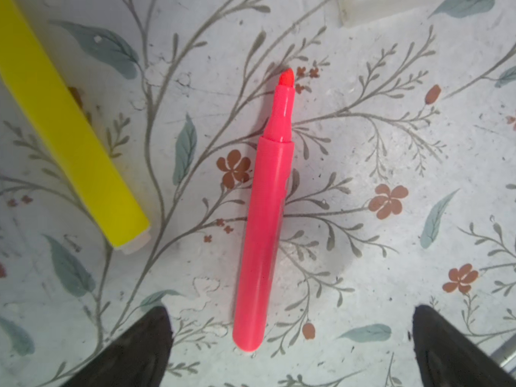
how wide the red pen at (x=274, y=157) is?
15 mm
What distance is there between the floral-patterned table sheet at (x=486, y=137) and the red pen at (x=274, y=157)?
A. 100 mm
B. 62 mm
A
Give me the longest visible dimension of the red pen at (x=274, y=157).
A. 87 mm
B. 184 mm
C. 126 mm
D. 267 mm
C
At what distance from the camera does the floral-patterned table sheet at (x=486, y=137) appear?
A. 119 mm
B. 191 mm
A
